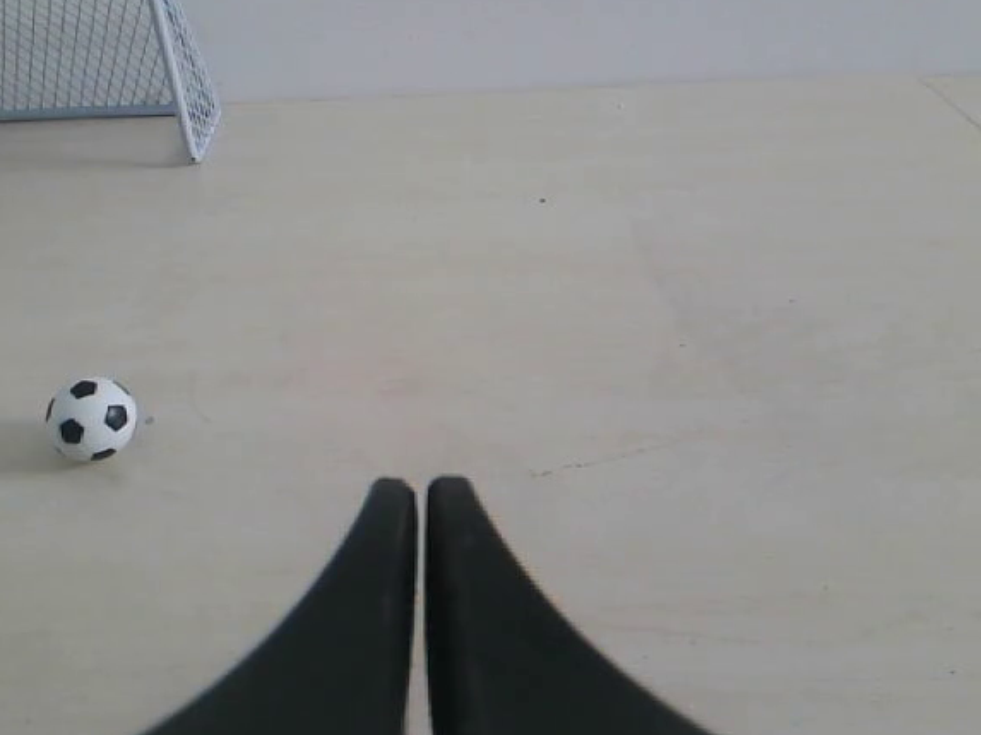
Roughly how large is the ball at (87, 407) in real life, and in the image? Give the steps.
Actual size ≈ 3.5 cm
Edge pixels: (75, 379), (109, 456)
Apparent size = √((109 − 75)² + (456 − 379)²) = 84 px
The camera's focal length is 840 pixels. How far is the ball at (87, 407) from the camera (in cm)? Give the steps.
Distance = focal length × actual size ÷ apparent size = 840 × 3.5 ÷ 84 = 35.0 cm
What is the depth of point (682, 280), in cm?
44.7
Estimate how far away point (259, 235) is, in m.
0.50
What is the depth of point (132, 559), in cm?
32.2
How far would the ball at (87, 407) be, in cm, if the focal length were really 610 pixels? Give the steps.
Distance = focal length × actual size ÷ apparent size = 610 × 3.5 ÷ 84 = 25.4 cm
